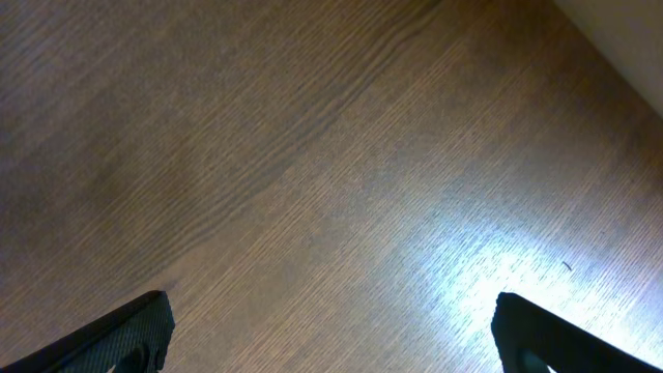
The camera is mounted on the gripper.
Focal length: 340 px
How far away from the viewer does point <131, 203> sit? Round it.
0.24 metres
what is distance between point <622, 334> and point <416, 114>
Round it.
0.25 metres
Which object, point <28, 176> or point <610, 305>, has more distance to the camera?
point <610, 305>
